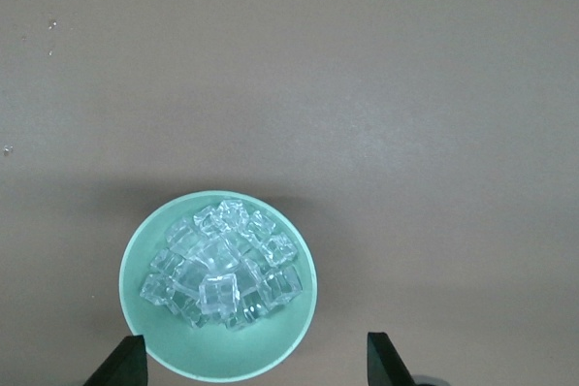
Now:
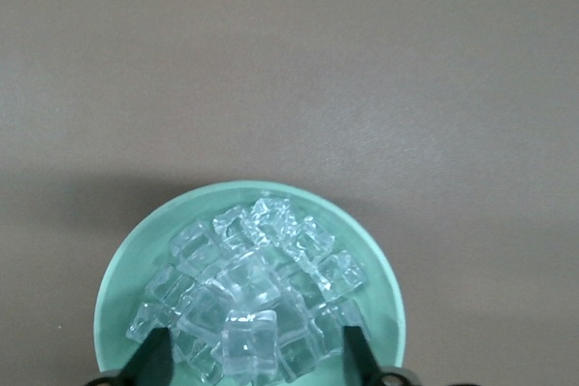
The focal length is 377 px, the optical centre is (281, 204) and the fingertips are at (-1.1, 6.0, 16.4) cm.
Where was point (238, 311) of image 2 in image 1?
[211, 275]
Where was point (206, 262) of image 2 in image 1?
[190, 244]
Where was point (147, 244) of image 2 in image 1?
[150, 235]
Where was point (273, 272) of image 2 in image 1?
[235, 249]
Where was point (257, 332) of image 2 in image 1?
[222, 285]
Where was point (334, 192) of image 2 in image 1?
[277, 192]
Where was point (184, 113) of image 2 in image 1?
[170, 143]
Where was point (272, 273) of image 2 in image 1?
[233, 250]
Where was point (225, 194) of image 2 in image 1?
[200, 199]
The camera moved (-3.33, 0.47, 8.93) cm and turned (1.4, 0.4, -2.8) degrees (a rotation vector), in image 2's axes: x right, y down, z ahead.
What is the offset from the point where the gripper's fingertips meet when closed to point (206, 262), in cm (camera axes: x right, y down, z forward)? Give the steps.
Same point in image 1: (190, 244)
Lens distortion: small
Without the rotation = (190, 244) rotated by (-1.4, -0.4, 2.8) degrees = (185, 249)
Parallax in x = 185 - 206 = -21 px
Pixels from centre = 185 - 281 = -96 px
Depth = (focal length · move right - pixels from centre · move ahead) / parallax = (377 · (-3.33) - (-96) · 8.93) / (-21) = (-1255.41 - (-857.28)) / (-21) = -398.13 / (-21) = 19.0 cm
Right of the camera = (x - centre x) · depth / focal length = (206 - 281) · 19.0 / 377 = -3.8 cm
Down from the camera = (y - centre y) · depth / focal length = (262 - 204) · 19.0 / 377 = 2.9 cm
From the fingertips = (right, down, depth) - fingertips = (-3.8, 2.9, 19.0) - (-1.1, 6.0, 16.4) = (-2.7, -3.1, 2.6) cm
If I closed now, would that point be between the fingertips? no
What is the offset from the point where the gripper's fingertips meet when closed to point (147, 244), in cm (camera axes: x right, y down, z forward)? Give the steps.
Same point in image 1: (150, 235)
Lens distortion: small
Without the rotation = (150, 235) rotated by (-1.4, -0.4, 2.8) degrees = (145, 238)
Parallax in y = 238 - 244 = -6 px, too small to triangulate
Estimated depth ≈ 17.3 cm
Right of the camera = (x - centre x) · depth / focal length = (147 - 281) · 17.3 / 377 = -6.1 cm
Down from the camera = (y - centre y) · depth / focal length = (244 - 204) · 17.3 / 377 = 1.8 cm
From the fingertips = (right, down, depth) - fingertips = (-6.1, 1.8, 17.3) - (-1.1, 6.0, 16.4) = (-5.0, -4.2, 0.9) cm
If I closed now, would that point be between the fingertips? no
